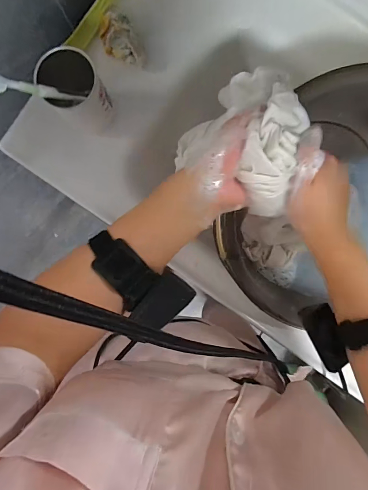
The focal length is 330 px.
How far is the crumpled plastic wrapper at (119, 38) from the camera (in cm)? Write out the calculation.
Opposite edges: (110, 9), (137, 66)
Physical span ≈ 9.6 cm
Span in pixels = √((137 - 110)² + (66 - 9)²) = 63 px
Distance from the camera = focal length · physical span / span in pixels = 330 · 9.6 / 63 = 50.3 cm
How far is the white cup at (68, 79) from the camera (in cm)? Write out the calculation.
Opposite edges: (50, 49), (101, 134)
Physical span ≈ 13.9 cm
Span in pixels = √((101 - 50)² + (134 - 49)²) = 99 px
Distance from the camera = focal length · physical span / span in pixels = 330 · 13.9 / 99 = 46.3 cm
